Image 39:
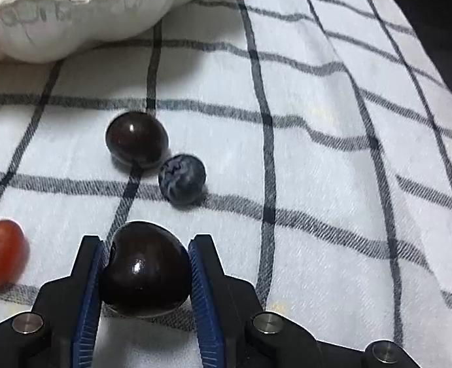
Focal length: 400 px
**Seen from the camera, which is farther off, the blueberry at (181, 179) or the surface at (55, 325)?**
blueberry at (181, 179)

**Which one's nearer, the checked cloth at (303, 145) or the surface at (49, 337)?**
surface at (49, 337)

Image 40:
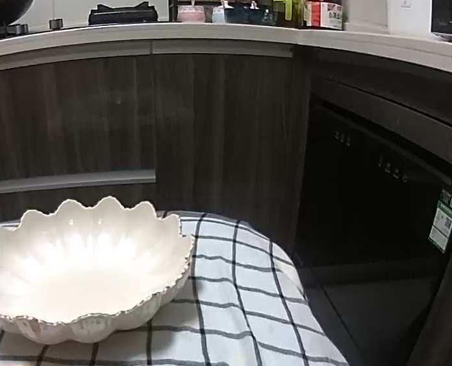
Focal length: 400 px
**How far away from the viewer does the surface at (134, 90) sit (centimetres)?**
97.7

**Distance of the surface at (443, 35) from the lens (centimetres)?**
73.0

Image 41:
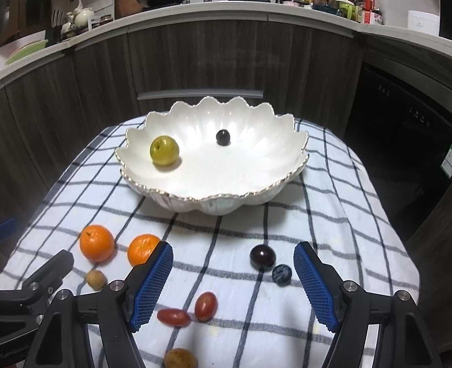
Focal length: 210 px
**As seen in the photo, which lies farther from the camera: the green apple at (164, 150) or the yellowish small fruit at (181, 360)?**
green apple

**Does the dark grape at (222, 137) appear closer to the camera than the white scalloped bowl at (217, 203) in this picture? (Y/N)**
N.

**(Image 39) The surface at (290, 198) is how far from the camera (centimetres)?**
17.9

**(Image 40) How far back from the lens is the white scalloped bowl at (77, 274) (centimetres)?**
50.4

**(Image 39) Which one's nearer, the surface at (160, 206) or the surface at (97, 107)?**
surface at (160, 206)

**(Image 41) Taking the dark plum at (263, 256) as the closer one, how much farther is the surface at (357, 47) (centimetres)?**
38.5

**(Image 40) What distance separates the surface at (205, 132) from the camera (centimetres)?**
105.2

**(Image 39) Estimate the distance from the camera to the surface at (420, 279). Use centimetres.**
14.5

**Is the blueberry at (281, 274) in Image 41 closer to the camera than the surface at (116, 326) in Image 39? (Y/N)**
N.

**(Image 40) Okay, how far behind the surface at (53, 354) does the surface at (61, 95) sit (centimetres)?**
57.3

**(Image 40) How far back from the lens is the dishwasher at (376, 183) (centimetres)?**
73.0

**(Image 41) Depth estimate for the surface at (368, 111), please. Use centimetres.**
60.9

